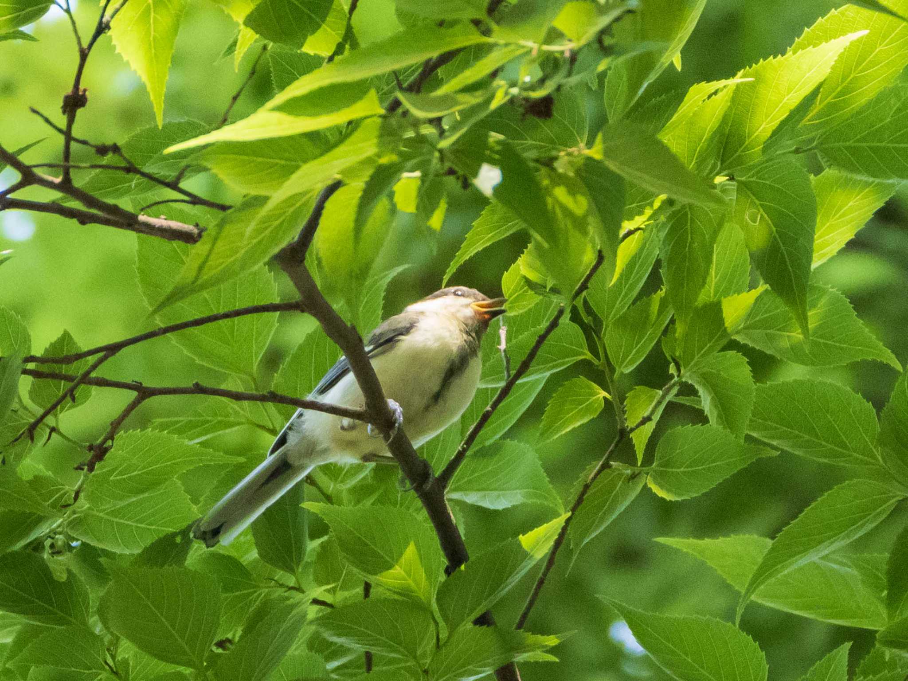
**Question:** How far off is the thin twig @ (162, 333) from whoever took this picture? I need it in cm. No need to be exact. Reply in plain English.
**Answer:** Approximately 46 cm.

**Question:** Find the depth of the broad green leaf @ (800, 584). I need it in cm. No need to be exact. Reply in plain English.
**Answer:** Its depth is about 53 cm.

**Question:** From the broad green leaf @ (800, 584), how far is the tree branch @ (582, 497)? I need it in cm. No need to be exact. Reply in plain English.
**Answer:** They're about 8 cm apart.

